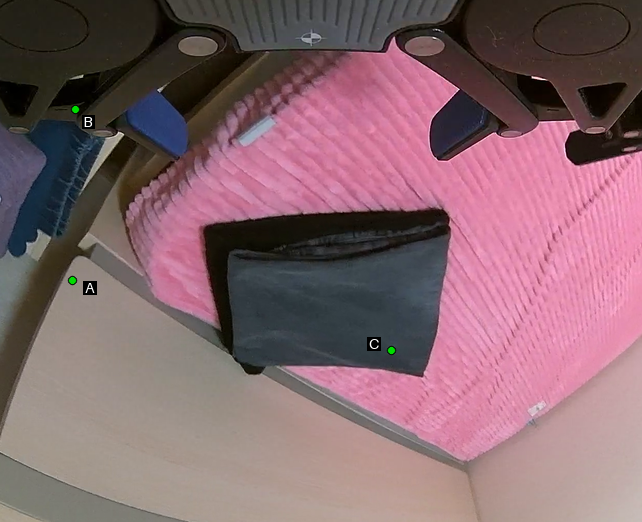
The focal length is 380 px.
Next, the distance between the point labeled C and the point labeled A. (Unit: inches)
19.3
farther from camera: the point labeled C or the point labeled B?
point labeled C
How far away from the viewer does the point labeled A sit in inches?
16.4
